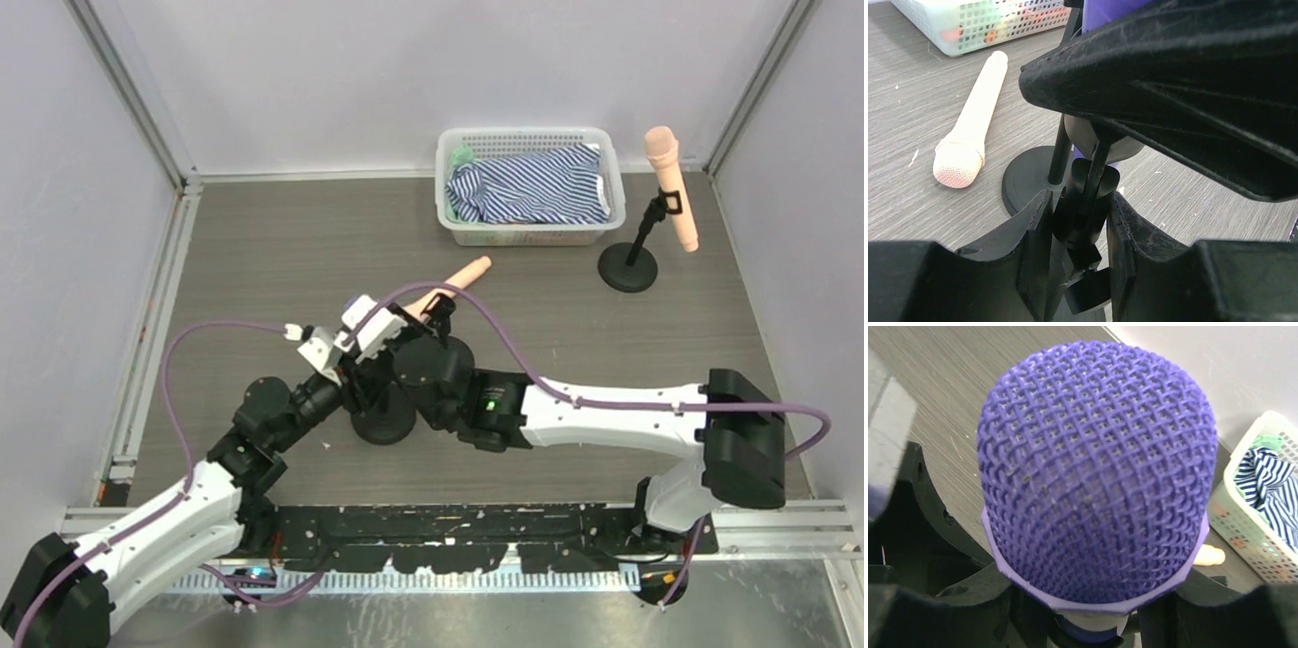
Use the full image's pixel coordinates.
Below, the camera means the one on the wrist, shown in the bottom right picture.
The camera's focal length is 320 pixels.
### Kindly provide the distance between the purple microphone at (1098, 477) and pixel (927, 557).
Approximately 116 mm

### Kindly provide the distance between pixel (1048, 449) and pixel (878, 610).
Approximately 39 mm

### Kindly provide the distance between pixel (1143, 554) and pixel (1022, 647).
Approximately 39 mm

